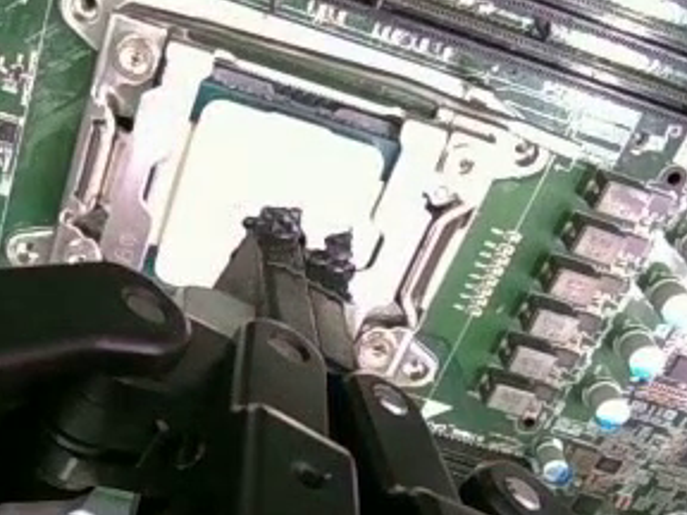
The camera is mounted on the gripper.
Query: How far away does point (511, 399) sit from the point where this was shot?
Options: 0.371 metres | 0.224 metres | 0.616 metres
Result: 0.224 metres
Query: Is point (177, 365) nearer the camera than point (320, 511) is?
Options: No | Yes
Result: No
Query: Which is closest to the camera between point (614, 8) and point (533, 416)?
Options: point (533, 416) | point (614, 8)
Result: point (614, 8)
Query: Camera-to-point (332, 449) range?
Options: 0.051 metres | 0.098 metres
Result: 0.098 metres
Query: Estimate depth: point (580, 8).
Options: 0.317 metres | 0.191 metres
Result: 0.191 metres
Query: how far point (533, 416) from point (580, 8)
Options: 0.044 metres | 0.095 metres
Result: 0.095 metres
